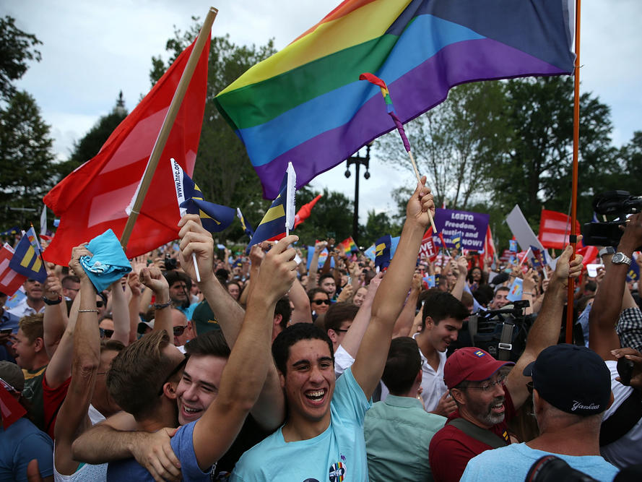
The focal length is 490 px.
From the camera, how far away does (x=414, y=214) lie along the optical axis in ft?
9.32

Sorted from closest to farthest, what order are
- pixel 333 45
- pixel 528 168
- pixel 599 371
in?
pixel 599 371
pixel 333 45
pixel 528 168

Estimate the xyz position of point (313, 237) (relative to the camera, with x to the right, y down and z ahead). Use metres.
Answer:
(-0.62, -0.32, 43.40)

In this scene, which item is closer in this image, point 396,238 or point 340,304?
point 340,304

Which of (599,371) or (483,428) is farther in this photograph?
(483,428)

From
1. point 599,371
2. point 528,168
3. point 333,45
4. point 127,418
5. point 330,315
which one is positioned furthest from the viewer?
point 528,168

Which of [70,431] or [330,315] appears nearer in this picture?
[70,431]

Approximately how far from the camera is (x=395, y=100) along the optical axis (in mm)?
4147

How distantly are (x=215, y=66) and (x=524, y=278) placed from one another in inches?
1053

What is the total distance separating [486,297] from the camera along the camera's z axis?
31.3 feet

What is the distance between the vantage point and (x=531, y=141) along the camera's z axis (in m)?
49.1

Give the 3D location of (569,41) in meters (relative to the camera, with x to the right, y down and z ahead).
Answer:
(1.97, -1.58, 3.88)

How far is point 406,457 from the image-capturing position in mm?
3065

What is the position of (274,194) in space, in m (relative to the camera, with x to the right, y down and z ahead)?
(-0.38, -0.38, 4.04)

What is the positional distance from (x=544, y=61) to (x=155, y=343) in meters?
3.60

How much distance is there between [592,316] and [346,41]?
2.89 meters

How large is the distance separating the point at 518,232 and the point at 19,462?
5.89 metres

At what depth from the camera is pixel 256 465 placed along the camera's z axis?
7.35 ft

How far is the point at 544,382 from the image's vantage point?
2.13m

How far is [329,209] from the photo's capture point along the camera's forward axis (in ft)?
255

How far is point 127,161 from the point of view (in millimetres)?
4538

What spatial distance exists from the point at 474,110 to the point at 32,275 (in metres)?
28.7

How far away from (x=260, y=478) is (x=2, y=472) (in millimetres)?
1954
